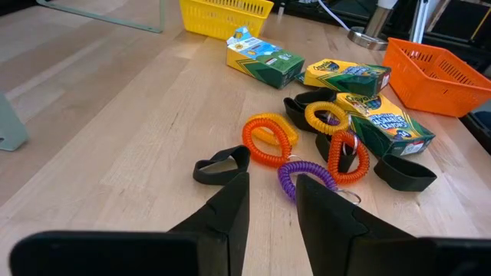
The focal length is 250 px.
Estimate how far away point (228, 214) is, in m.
0.068
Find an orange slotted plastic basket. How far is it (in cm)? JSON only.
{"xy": [439, 87], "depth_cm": 40.6}
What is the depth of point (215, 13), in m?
0.490
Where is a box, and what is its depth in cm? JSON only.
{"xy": [256, 57], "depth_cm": 41.0}
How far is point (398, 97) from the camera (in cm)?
47.0
